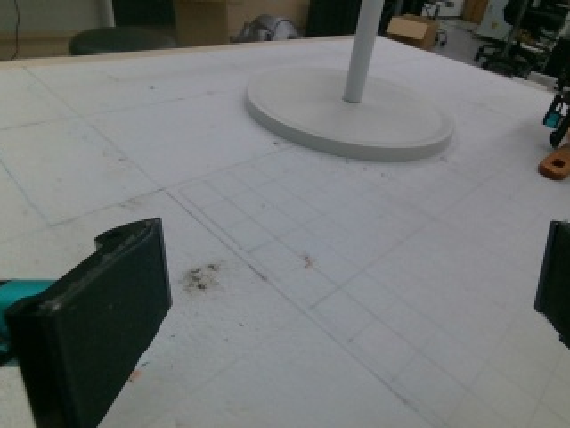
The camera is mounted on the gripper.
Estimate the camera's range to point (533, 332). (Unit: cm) 18.3 cm
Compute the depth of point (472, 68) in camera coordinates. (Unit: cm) 67.2 cm
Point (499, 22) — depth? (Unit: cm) 345.5 cm
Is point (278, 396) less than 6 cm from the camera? nope
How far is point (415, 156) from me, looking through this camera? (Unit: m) 0.327 m
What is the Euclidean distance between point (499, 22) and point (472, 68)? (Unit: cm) 359.0 cm
